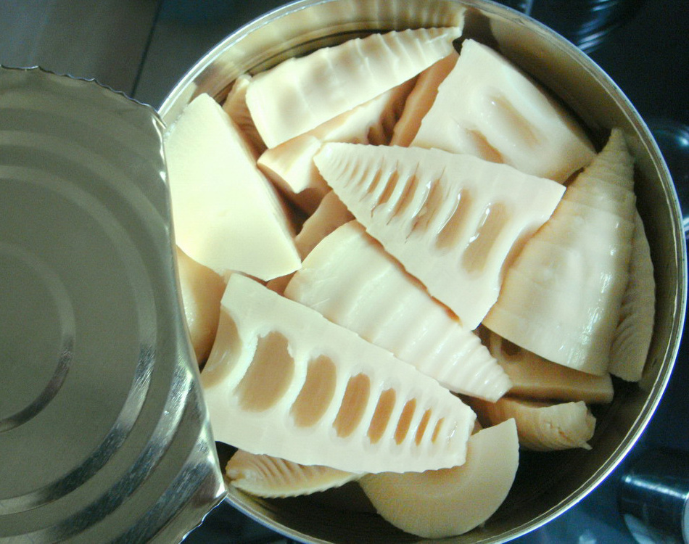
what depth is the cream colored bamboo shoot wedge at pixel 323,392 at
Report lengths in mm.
I'd estimate 232 mm.
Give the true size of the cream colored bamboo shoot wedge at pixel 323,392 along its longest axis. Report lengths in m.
I'd put the cream colored bamboo shoot wedge at pixel 323,392 at 0.073 m.
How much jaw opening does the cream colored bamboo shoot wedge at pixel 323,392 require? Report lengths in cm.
That'd be about 3.8 cm.
